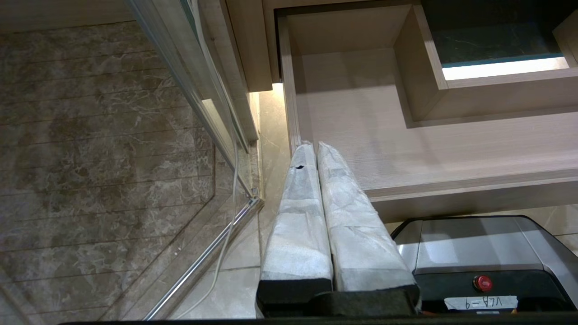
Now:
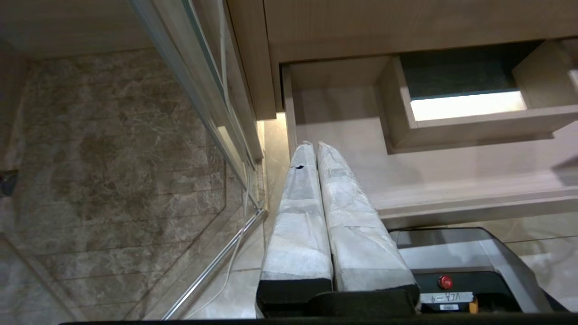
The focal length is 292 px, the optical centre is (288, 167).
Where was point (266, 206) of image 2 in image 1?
[261, 195]
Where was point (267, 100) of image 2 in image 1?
[261, 64]
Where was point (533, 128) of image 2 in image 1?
out of view
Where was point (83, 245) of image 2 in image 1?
[48, 240]
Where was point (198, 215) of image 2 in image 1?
[182, 205]
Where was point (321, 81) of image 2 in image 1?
[326, 41]
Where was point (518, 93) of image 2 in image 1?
[561, 58]
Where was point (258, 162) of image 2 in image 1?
[252, 144]
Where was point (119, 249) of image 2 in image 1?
[90, 245]
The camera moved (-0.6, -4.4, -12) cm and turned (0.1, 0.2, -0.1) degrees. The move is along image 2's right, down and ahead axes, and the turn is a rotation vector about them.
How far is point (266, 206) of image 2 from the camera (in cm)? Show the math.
In image 1: (261, 195)
Lens distortion: small
With the camera's turn undone = (261, 195) rotated by (-0.1, -0.2, 0.1) degrees = (260, 195)
Shift in y = 195 - 206 = -11 px
Pixels from centre = 195 - 167 = 28 px
Depth = (focal length * move down - pixels from centre * move ahead) / shift = (292 * (-4.4) - 28 * (-12)) / (-11) = (-1284.8 - (-336)) / (-11) = -948.8 / (-11) = 86.3 cm
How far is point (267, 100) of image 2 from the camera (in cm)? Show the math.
In image 1: (261, 64)
Lens distortion: small
With the camera's turn undone = (261, 64) rotated by (-0.1, -0.2, 0.1) degrees = (260, 64)
Shift in y = 64 - 100 = -36 px
Pixels from centre = 64 - 167 = -103 px
Depth = (focal length * move down - pixels from centre * move ahead) / shift = (292 * (-4.4) - (-103) * (-12)) / (-36) = (-1284.8 - 1236) / (-36) = -2520.8 / (-36) = 70.0 cm
